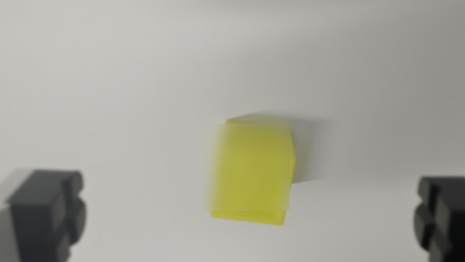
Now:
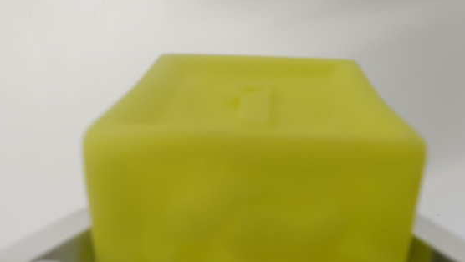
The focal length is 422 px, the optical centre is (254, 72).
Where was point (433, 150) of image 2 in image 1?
out of view
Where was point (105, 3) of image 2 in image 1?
[96, 128]
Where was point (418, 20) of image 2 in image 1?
[413, 181]
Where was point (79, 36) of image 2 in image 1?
[64, 155]
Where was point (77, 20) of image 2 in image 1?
[64, 140]
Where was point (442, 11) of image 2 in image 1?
[438, 175]
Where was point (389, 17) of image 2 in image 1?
[384, 174]
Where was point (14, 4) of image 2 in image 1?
[0, 117]
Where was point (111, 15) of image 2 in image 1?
[101, 139]
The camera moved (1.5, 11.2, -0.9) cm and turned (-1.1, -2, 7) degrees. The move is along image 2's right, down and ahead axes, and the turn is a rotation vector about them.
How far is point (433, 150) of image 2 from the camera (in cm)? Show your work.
Same point in image 1: out of view, so can't triangulate
Depth by eye ≈ 39.9 cm
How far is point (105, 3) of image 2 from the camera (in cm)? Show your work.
Same point in image 1: (96, 128)
Lens distortion: small
Corrected for the turn = (96, 128) rotated by (1.1, 2, -7) degrees = (120, 137)
Disparity in y = 137 - 3 = 134 px
Pixels from centre = 137 - 72 = 65 px
Depth = (focal length * move down - pixels from centre * move ahead) / disparity = (422 * 11.2 - 65 * (-0.9)) / 134 = (4726.4 - (-58.5)) / 134 = 4784.9 / 134 = 35.7 cm
